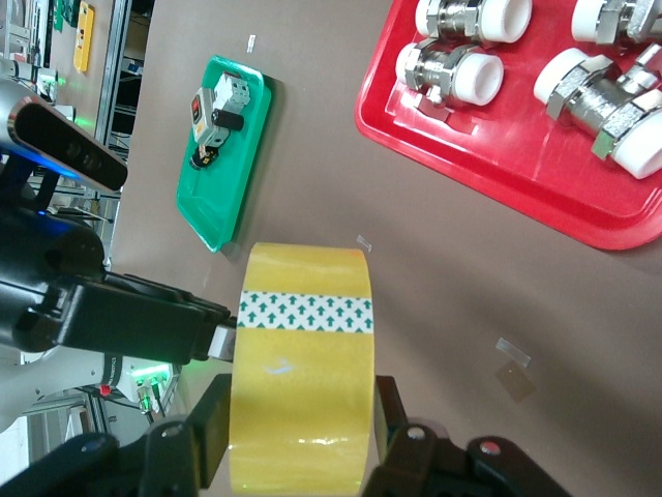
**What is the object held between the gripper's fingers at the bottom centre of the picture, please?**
A roll of tape

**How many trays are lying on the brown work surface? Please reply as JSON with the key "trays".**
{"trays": 2}

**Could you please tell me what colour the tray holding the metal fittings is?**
The tray holding the metal fittings is red.

**Which has the larger depth value, point (628, 91) or point (347, 205)?**
point (347, 205)

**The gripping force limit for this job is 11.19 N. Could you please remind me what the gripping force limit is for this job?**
11.19 N

